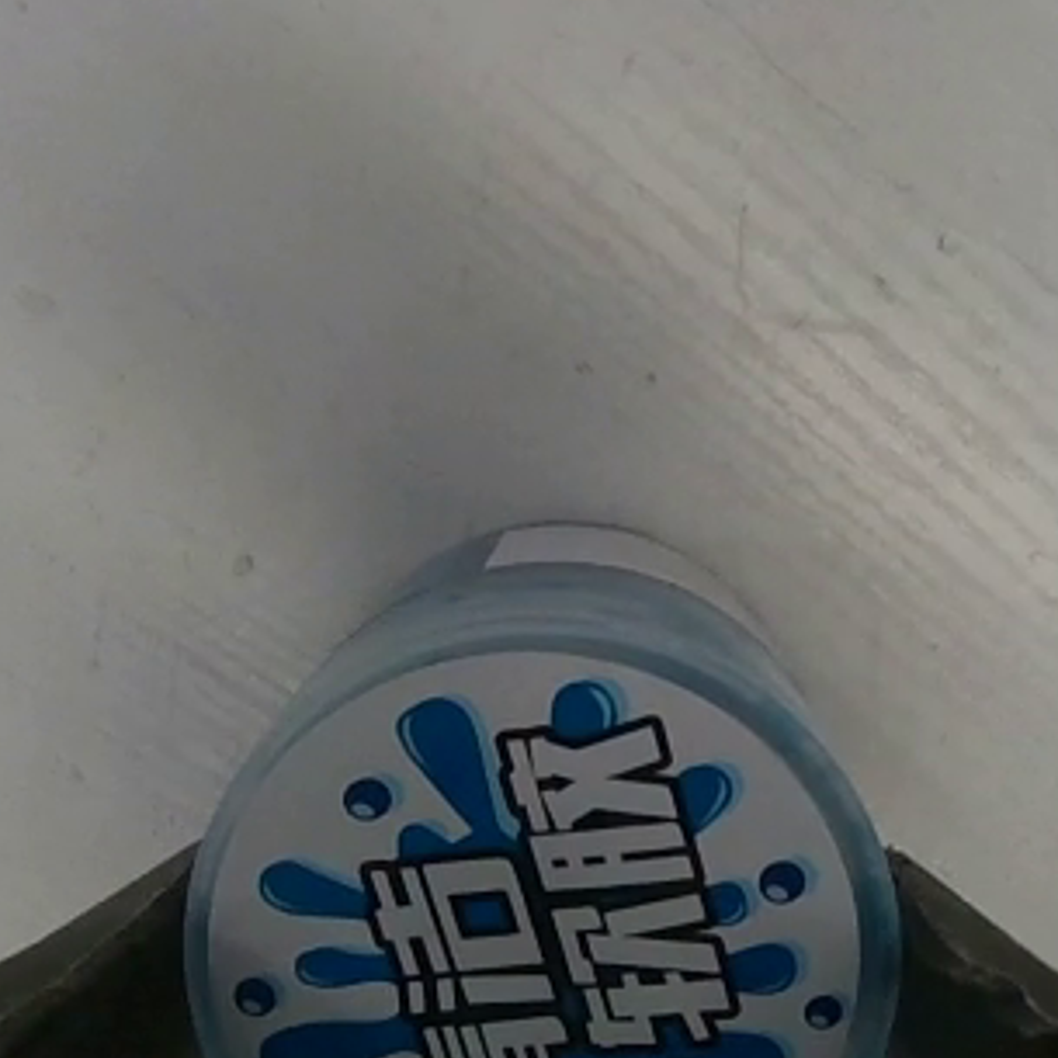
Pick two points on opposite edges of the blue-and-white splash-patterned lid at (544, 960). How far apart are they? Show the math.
True span ≈ 6.2 cm
Opposite edges: (192, 960), (889, 960)
Span in the image = 889 − 192 = 697 px
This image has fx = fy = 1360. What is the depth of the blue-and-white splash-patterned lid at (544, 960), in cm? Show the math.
Distance from the camera = focal length × true span / span in the image = 1360 × 6.2 / 697 = 12.1 cm
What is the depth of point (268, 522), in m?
0.179
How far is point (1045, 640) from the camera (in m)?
0.184
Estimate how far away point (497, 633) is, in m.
0.114
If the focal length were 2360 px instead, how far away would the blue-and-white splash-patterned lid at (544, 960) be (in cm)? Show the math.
Distance from the camera = focal length × true span / span in the image = 2360 × 6.2 / 697 = 21.0 cm
